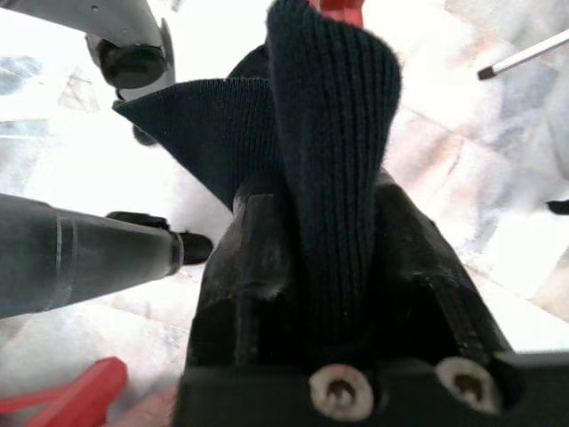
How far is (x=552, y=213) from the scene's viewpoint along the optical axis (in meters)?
0.848

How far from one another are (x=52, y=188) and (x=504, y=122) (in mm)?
1031

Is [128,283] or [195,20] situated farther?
[195,20]

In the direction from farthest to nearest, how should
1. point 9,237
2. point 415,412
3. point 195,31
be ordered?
point 195,31 > point 9,237 > point 415,412

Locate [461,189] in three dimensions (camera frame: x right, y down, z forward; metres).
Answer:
(0.412, -0.042, 0.837)

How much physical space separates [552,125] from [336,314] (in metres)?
1.051

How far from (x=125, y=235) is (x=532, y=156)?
91.9 centimetres

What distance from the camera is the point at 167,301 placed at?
0.760m

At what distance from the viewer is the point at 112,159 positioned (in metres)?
0.758

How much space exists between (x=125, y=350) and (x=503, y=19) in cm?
116.6

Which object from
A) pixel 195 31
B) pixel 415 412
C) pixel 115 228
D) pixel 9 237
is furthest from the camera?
pixel 195 31

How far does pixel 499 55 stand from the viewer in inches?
34.38

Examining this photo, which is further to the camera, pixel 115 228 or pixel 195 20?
pixel 195 20

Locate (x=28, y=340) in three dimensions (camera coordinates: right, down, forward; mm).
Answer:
(-528, 272, 733)

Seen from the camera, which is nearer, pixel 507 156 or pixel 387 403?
pixel 387 403

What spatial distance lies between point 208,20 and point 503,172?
2.529ft

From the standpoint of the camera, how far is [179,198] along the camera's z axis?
0.763 metres

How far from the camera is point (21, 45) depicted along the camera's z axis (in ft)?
2.504

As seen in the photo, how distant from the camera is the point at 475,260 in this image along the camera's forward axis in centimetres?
82.5

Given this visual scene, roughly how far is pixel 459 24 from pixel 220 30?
576 mm

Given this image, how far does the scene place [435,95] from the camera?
2.802 feet

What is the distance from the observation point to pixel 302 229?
60 mm

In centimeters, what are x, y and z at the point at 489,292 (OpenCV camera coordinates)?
(46.9, 19.4, 82.1)
